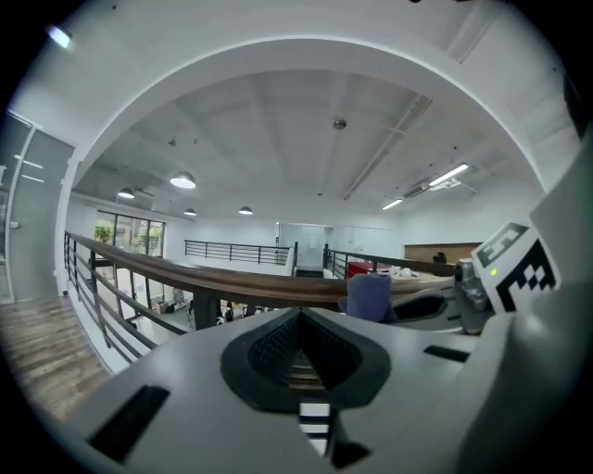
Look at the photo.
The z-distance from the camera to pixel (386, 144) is 2.496 metres.
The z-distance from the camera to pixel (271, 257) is 6.647 metres.
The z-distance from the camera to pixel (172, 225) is 5.851 metres.
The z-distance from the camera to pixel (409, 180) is 3.696 metres.
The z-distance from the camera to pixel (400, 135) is 2.108 metres.
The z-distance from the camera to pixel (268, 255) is 6.653 metres.
